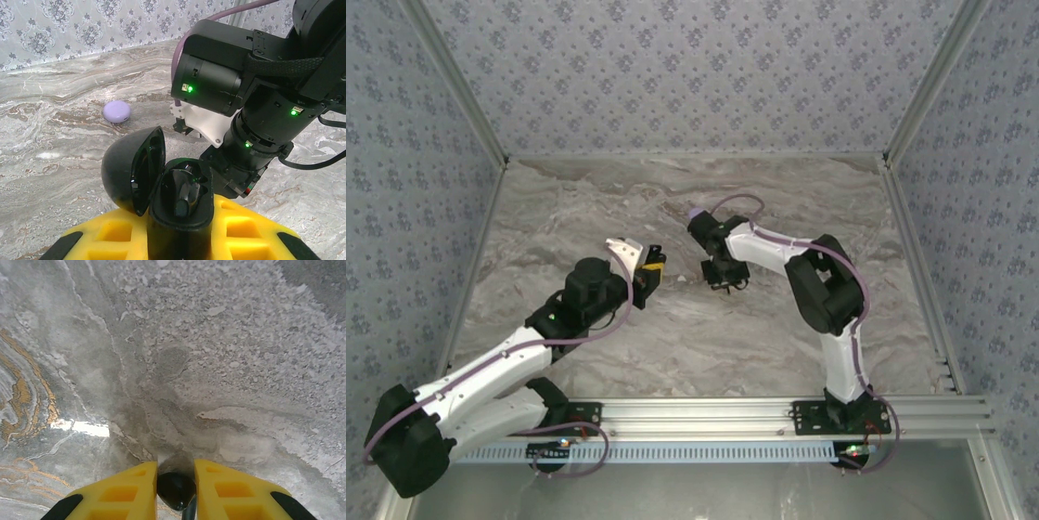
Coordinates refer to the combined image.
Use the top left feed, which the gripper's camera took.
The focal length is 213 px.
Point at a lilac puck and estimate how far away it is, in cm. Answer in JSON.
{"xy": [116, 112], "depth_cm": 38.1}
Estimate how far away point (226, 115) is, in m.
0.189
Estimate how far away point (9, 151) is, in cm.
31.9
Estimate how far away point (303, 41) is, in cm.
13.2
